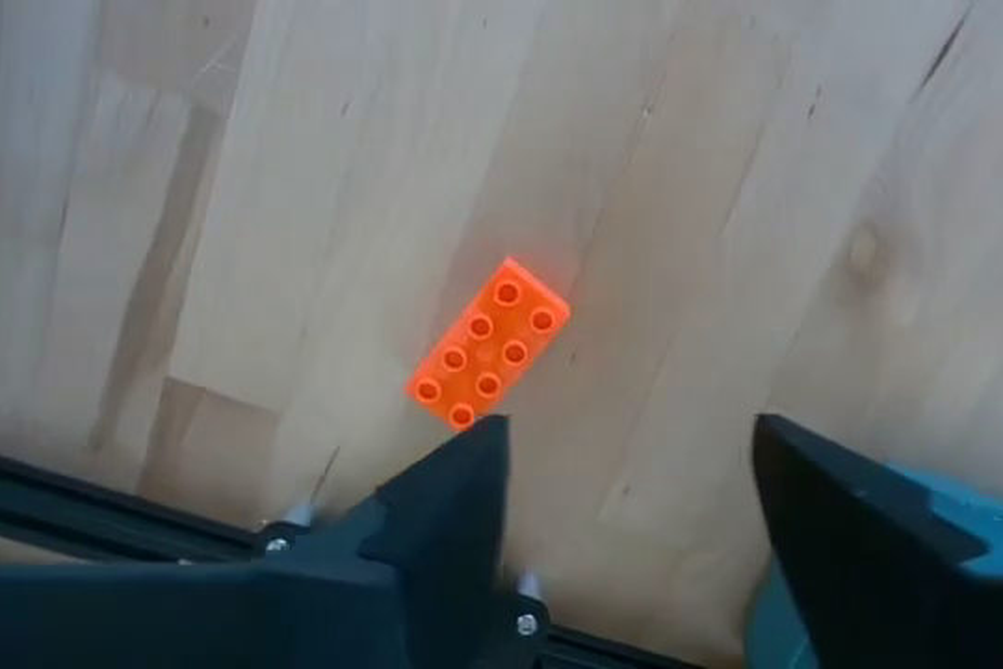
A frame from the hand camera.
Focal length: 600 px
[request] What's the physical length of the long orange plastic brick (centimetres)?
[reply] 6.6
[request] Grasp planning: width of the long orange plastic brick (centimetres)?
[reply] 3.2
